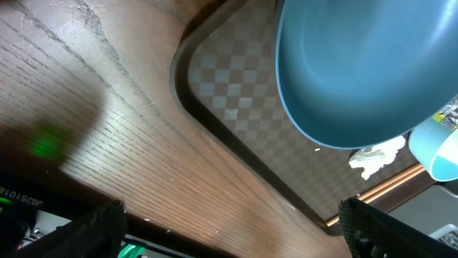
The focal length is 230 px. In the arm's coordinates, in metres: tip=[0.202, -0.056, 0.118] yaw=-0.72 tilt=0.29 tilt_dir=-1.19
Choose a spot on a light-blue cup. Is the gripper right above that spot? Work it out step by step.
Light-blue cup: pixel (433, 140)
Going straight down, the gripper lands at: (191, 87)
Error right in the image ≈ 0.251 m
Error up in the image ≈ -0.065 m
Image right, in the arm's axes = (cos(yaw), sin(yaw)) = (cos(-0.72), sin(-0.72)) = (0.752, -0.659)
Image up, in the arm's axes = (-sin(yaw), cos(yaw)) = (0.659, 0.752)
Move = error right * image right + error up * image up = 0.251 * (0.752, -0.659) + (-0.065) * (0.659, 0.752) = (0.146, -0.214) m
New position = tip + move = (0.202, -0.056) + (0.146, -0.214) = (0.348, -0.270) m
Length of the move = sqrt(0.146^2 + (-0.214)^2) = 0.259 m
Lined up (within 0.02 m)? 0.259 >= 0.02, so no
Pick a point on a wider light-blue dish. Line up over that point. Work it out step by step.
Wider light-blue dish: pixel (366, 52)
Going straight down, the gripper lands at: (191, 87)
Error right in the image ≈ 0.165 m
Error up in the image ≈ 0.022 m
Image right, in the arm's axes = (cos(yaw), sin(yaw)) = (cos(-0.72), sin(-0.72)) = (0.752, -0.659)
Image up, in the arm's axes = (-sin(yaw), cos(yaw)) = (0.659, 0.752)
Move = error right * image right + error up * image up = 0.165 * (0.752, -0.659) + 0.022 * (0.659, 0.752) = (0.139, -0.092) m
New position = tip + move = (0.202, -0.056) + (0.139, -0.092) = (0.341, -0.148) m
Length of the move = sqrt(0.139^2 + (-0.092)^2) = 0.167 m
Lined up before the move (within 0.02 m)? 0.167 >= 0.02, so no
